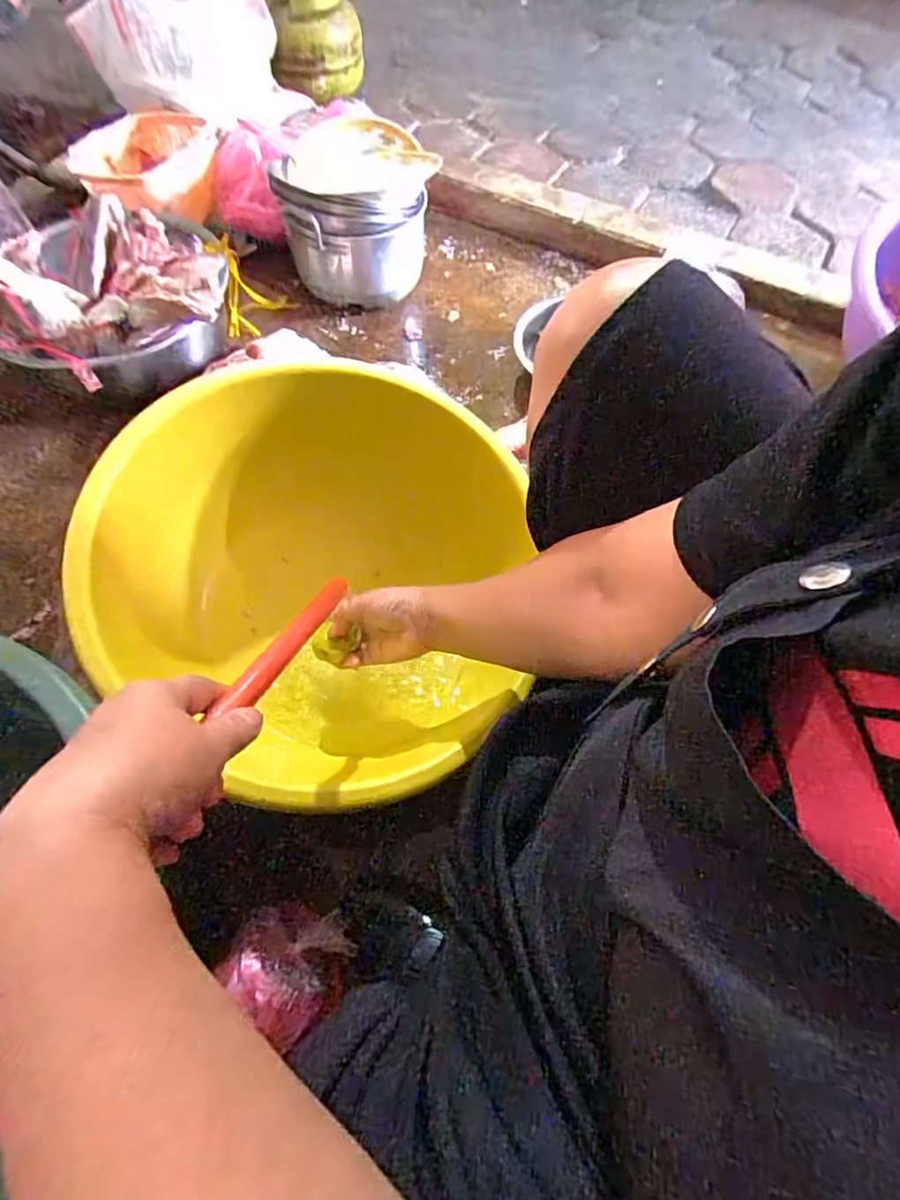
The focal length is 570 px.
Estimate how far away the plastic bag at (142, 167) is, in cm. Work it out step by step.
Endpoints: (65, 163), (215, 163)
Actual size ≈ 26.4 cm
Apparent size = 215 - 65 = 150 px
Depth = focal length · actual size / apparent size = 570 · 26.4 / 150 = 100.3 cm
